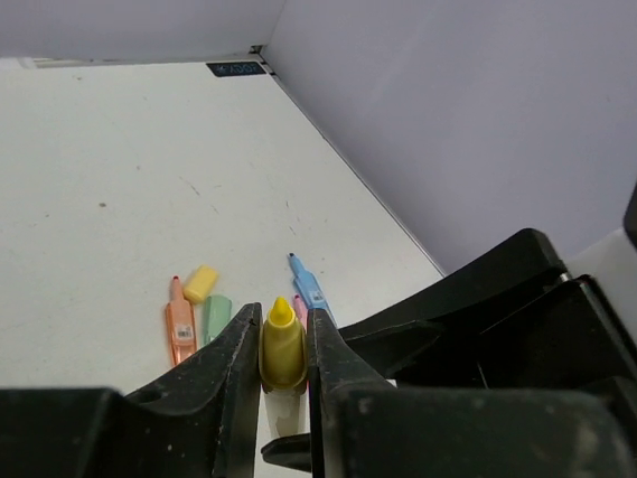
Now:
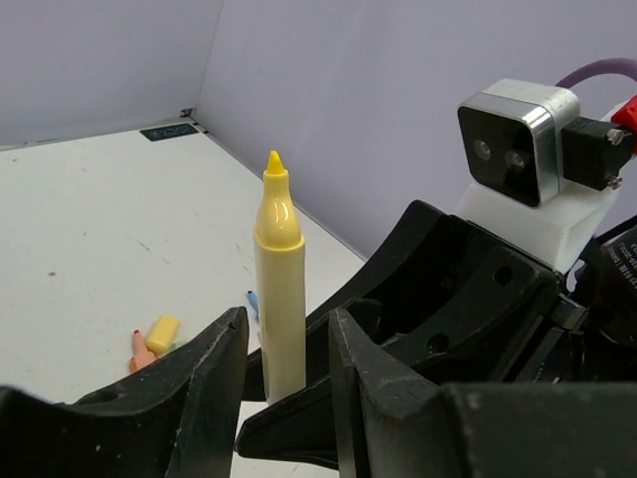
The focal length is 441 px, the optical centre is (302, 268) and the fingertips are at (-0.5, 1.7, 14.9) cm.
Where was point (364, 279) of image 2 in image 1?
[433, 300]
